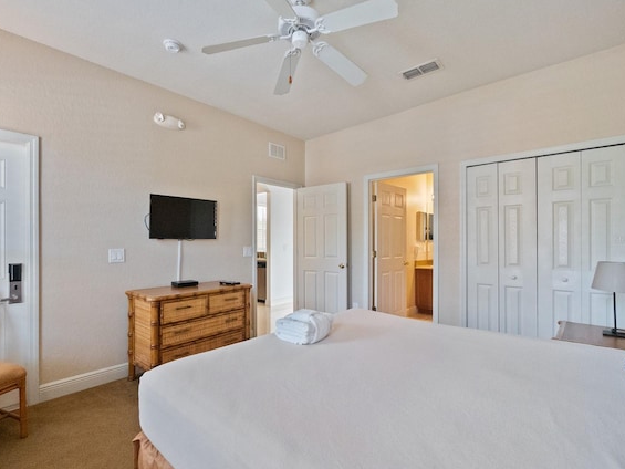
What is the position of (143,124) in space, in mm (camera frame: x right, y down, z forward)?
(-1623, -1052, 3000)

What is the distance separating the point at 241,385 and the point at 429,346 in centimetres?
101

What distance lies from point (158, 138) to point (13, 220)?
137 centimetres

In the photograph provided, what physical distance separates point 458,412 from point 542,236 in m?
2.53

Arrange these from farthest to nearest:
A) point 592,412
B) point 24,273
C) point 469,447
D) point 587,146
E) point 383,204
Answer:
point 383,204 > point 587,146 > point 24,273 > point 592,412 > point 469,447

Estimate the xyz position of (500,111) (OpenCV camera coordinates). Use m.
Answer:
(1.81, -1.19, 3.15)

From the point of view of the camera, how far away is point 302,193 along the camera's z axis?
15.1 feet

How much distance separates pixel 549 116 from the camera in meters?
2.90

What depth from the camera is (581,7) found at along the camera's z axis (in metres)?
2.17

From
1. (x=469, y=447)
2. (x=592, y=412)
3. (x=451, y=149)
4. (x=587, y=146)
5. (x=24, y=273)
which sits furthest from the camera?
(x=451, y=149)

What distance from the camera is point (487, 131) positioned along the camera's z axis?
3229mm

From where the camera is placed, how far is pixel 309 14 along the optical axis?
6.26 feet

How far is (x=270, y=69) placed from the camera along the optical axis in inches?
110

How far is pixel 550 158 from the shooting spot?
9.52ft

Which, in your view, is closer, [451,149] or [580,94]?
[580,94]

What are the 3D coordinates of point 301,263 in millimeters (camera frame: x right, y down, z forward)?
(-166, 426, 4597)

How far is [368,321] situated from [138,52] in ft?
9.01

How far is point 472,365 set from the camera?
1.44 metres

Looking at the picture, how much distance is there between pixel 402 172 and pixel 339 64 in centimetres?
186

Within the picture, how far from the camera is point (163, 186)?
3.13 meters

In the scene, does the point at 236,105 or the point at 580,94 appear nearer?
the point at 580,94

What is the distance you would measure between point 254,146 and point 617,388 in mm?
3812
